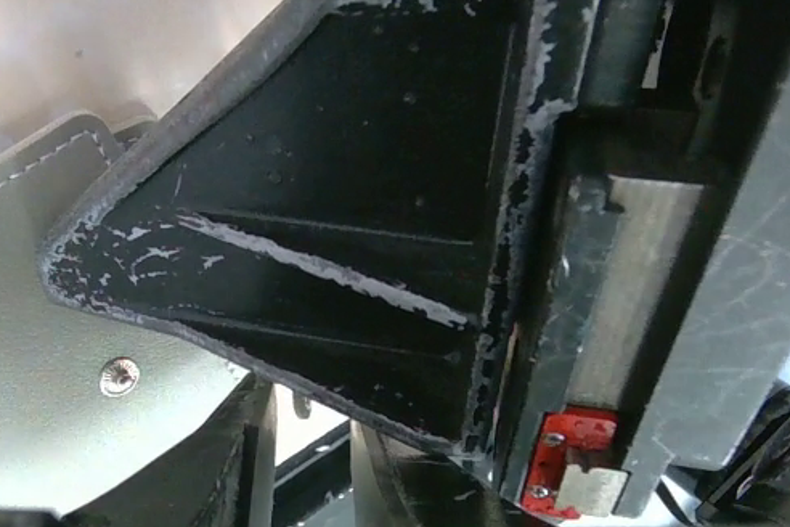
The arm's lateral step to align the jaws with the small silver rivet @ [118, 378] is 4.0 cm to the left.
